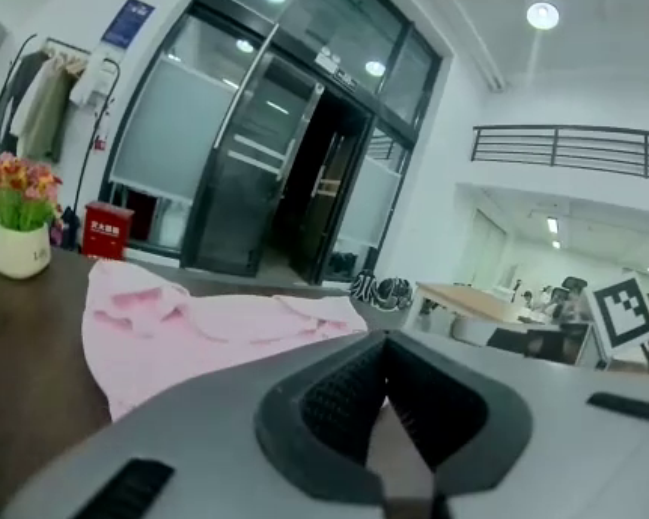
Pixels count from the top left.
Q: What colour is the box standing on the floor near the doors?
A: The box is red.
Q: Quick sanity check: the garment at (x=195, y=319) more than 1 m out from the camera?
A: No.
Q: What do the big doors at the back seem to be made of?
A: Glass with a dark frame
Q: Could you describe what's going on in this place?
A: A dark gripper reaches toward a table where a pink piece of clothing is laid out. Behind it are tall glass doors with a dark frame, one of them standing open, and clothes hanging on a rack to the left. On the right, a bright white room holds a desk and a board with a black-and-white square pattern, with a railing above.
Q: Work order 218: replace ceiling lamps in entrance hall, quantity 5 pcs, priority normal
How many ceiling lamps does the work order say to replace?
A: 5 pcs
